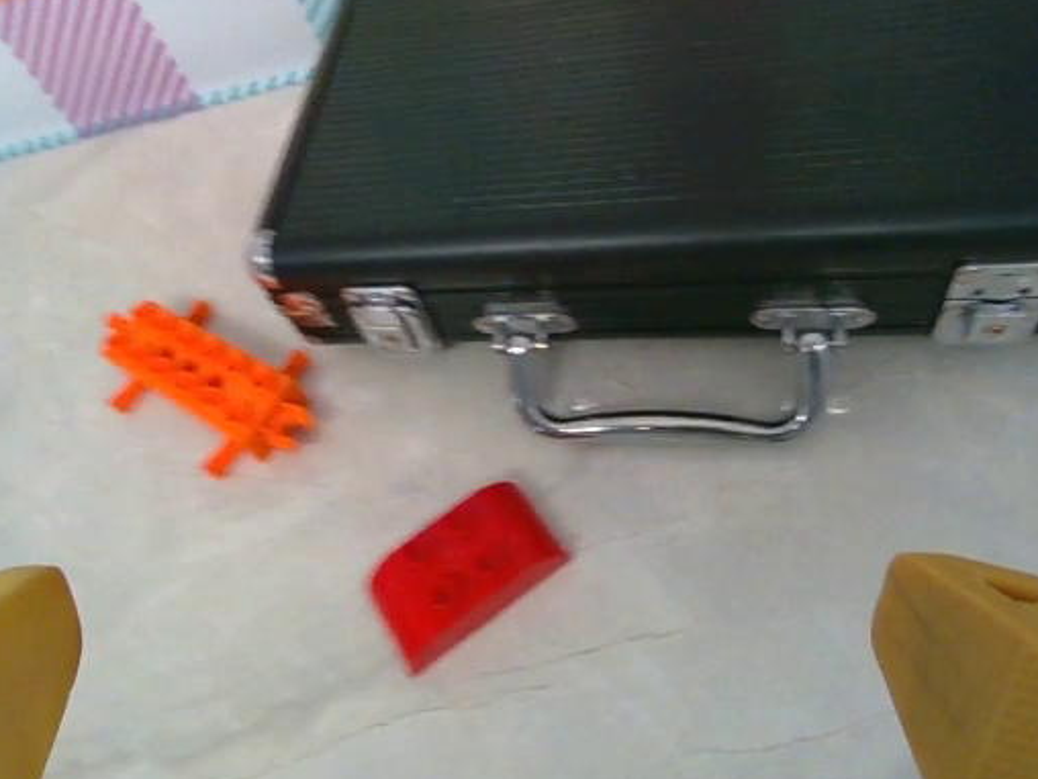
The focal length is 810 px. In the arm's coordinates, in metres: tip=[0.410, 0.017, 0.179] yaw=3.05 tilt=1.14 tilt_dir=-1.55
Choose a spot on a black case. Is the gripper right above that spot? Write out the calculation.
Black case: at (663, 115)
Going straight down, the gripper lands: below the image
Error right in the image: about 0.047 m
Error up in the image: about 0.190 m
Image right, in the arm's axes = (cos(yaw), sin(yaw)) = (cos(3.05), sin(3.05)) = (-0.996, 0.091)
Image up, in the arm's axes = (-sin(yaw), cos(yaw)) = (-0.091, -0.996)
Move = error right * image right + error up * image up = 0.047 * (-0.996, 0.091) + 0.190 * (-0.091, -0.996) = (-0.064, -0.185) m
Target = tip + move = (0.410, 0.017) + (-0.064, -0.185) = (0.346, -0.168) m
Distance to move = sqrt((-0.064)^2 + (-0.185)^2) = 0.196 m
Lined up (within 0.02 m)? 0.196 >= 0.02, so no
